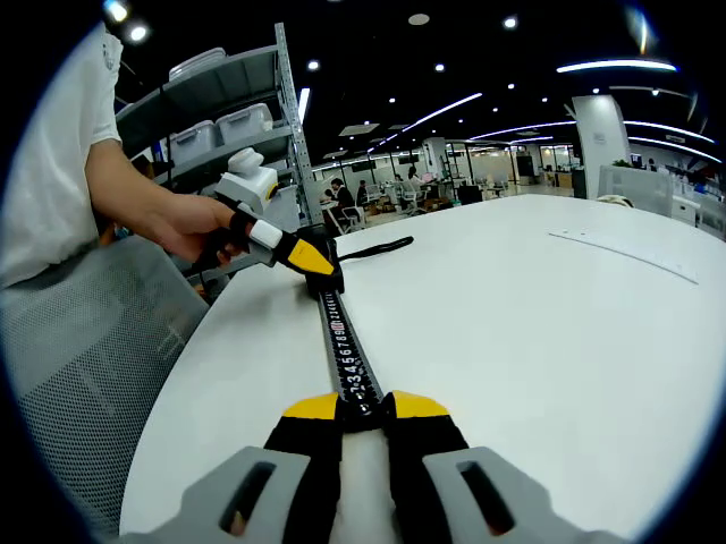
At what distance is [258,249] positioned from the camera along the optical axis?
257mm

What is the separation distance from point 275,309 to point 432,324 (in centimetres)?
19.3

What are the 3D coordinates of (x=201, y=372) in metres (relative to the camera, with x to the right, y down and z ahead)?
(-0.160, 0.088, 0.180)

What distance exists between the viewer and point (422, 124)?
15.888ft

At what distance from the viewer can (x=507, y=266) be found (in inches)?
9.73

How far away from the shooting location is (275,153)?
49.60 inches

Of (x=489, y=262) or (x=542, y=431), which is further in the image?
(x=489, y=262)

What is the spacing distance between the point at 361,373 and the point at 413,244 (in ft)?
1.042

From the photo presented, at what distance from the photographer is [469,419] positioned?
0.099 meters

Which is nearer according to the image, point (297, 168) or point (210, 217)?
point (210, 217)

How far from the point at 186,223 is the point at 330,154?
232.95 inches

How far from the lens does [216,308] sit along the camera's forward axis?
0.346m

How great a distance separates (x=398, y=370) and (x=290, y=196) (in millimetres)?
1222

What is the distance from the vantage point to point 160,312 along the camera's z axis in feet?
0.807

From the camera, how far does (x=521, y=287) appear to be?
0.654ft

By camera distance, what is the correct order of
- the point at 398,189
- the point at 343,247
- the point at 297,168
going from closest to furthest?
1. the point at 343,247
2. the point at 297,168
3. the point at 398,189

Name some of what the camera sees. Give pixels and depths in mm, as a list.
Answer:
- blade (344, 341): 174 mm
- case (320, 280): 270 mm

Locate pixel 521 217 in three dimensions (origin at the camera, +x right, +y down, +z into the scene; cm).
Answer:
(35.8, -14.8, 46.1)
